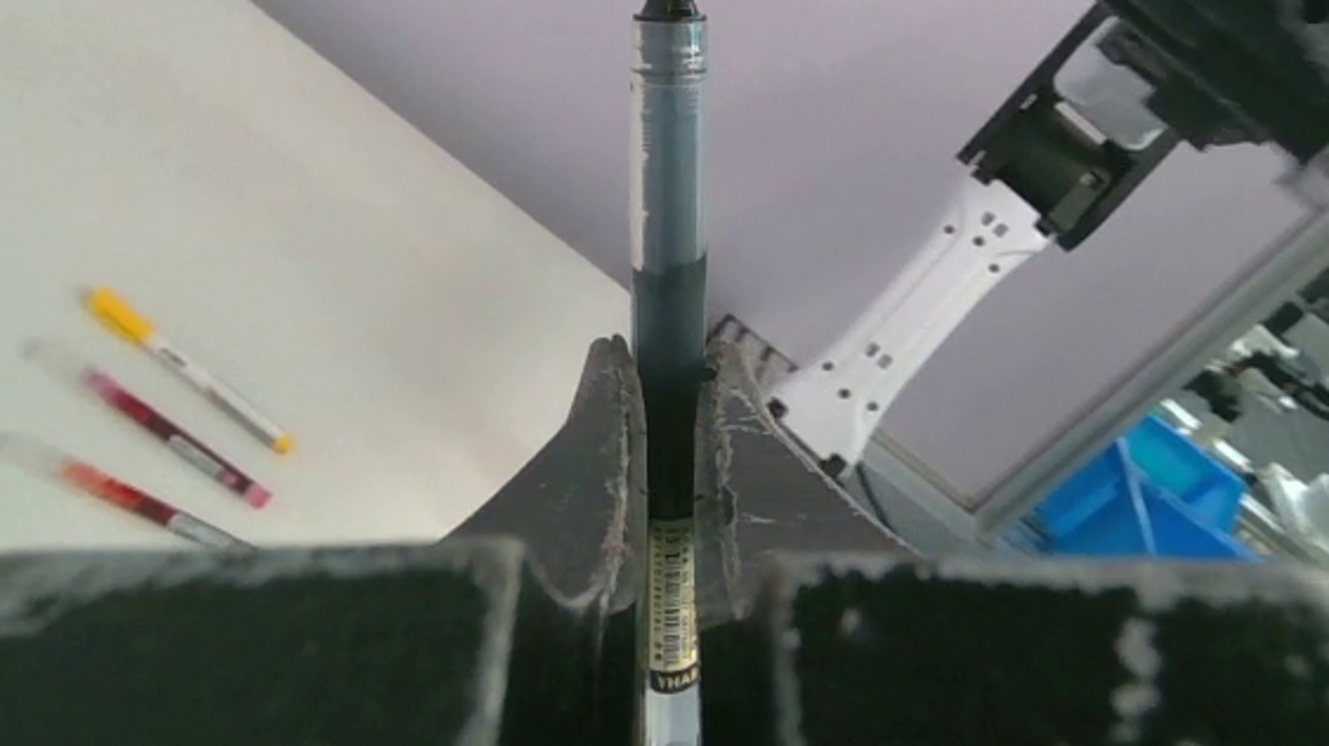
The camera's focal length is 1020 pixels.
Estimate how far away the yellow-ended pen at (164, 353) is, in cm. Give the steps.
Real size ≈ 14.2 cm
Edge pixels: (89, 292), (285, 451)
Size in the image = √((285 - 89)² + (451 - 292)²) = 252 px
Depth = focal length × real size / size in the image = 1020 × 14.2 / 252 = 57.5 cm
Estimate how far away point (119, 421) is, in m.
0.526
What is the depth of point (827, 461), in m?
0.576
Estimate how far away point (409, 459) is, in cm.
61.7
